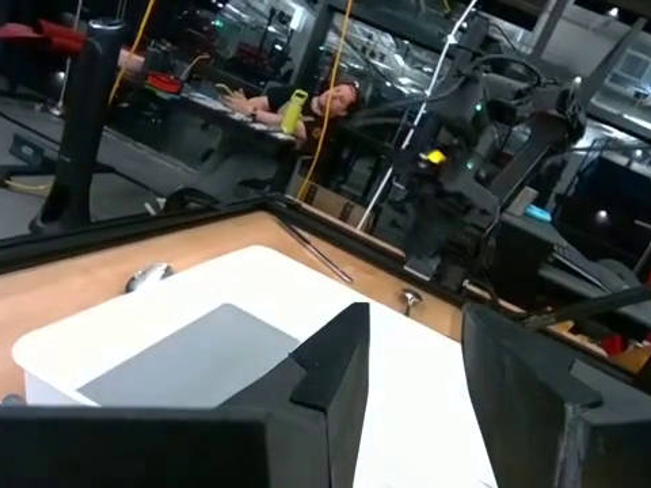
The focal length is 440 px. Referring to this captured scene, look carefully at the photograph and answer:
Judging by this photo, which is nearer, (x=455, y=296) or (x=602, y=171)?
(x=455, y=296)

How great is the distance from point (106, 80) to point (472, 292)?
6.726ft

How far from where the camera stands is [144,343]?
364 millimetres

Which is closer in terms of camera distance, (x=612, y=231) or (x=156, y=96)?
(x=156, y=96)

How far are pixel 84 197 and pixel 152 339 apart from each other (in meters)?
2.33

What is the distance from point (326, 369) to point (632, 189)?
3.85m

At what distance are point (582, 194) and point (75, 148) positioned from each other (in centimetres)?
336.9

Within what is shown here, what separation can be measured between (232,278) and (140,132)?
3800mm

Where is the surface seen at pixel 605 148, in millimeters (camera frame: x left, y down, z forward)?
(-2159, -740, 3192)

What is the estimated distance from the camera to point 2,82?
4043 millimetres

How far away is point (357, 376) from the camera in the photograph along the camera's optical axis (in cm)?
7.9

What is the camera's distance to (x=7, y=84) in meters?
4.03

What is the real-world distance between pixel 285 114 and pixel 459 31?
177.7cm

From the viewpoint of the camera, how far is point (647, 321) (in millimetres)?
882

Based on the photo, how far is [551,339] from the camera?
0.71m

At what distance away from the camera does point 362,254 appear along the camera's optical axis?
0.79 meters

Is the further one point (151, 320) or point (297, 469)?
point (151, 320)

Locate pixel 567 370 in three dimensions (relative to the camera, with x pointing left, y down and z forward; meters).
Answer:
(-0.038, 0.020, 0.066)

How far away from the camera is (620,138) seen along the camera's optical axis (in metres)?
3.14

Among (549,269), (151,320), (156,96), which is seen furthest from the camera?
(156,96)

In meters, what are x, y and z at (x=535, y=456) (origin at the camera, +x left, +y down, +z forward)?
(-0.033, 0.033, 0.065)

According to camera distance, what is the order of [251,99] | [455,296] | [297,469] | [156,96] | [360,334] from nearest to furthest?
1. [297,469]
2. [360,334]
3. [455,296]
4. [156,96]
5. [251,99]

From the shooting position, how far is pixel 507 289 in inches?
42.21
